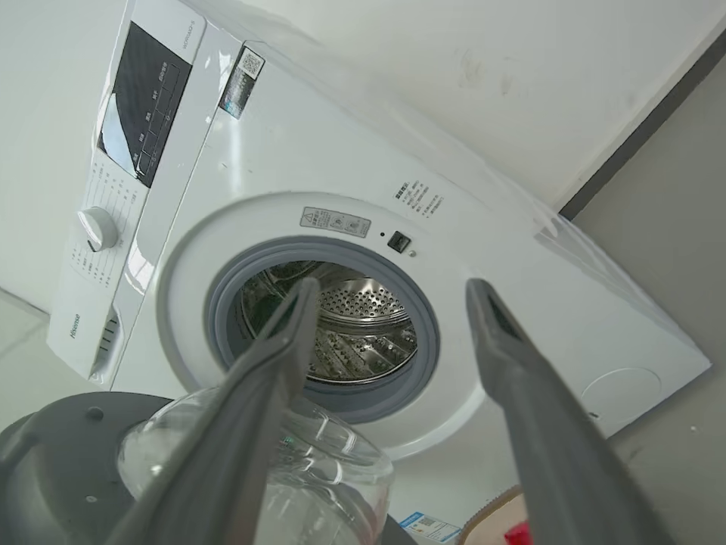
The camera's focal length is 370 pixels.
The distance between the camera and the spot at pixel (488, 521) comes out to 0.562 m.
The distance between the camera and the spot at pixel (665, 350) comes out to 0.474 m.
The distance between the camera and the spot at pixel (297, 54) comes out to 0.453 m.
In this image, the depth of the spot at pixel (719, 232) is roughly 0.595 m.
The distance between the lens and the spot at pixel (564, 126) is 0.891 m.
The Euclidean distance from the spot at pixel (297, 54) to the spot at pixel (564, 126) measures 0.731 m.
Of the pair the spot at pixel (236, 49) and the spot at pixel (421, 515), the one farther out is the spot at pixel (421, 515).
